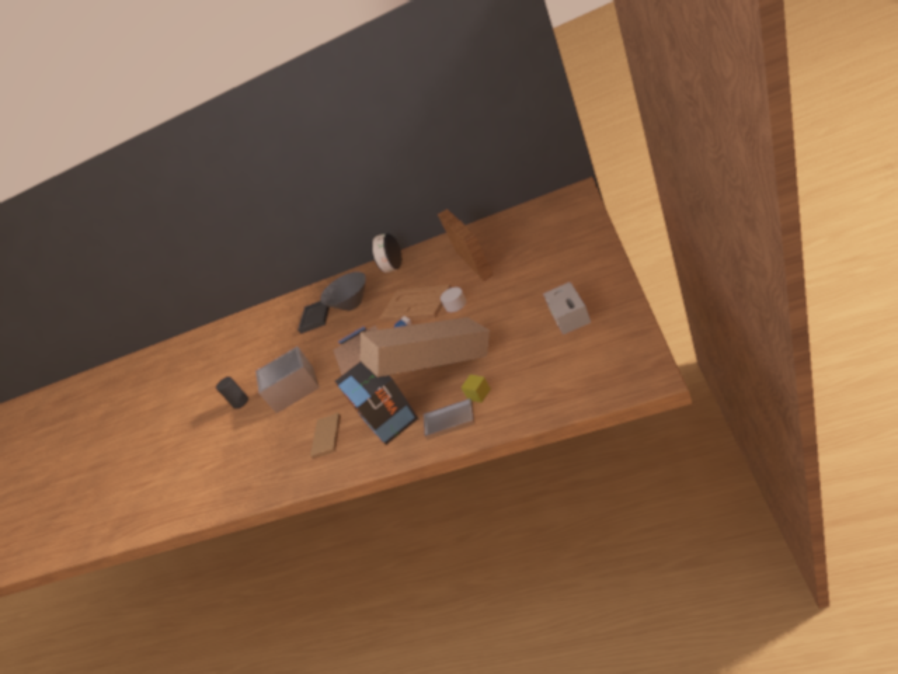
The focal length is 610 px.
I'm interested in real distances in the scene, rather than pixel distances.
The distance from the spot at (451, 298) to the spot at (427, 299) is 8.3 centimetres.
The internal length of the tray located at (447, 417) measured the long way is 7.6 centimetres.
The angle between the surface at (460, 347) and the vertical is 0 deg.
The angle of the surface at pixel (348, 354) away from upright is 90 deg.
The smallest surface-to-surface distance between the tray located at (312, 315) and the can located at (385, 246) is 14.1 centimetres.
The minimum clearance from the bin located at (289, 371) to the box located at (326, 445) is 10.1 centimetres.
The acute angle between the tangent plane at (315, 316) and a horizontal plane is 4 deg.
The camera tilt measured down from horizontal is 35 deg.
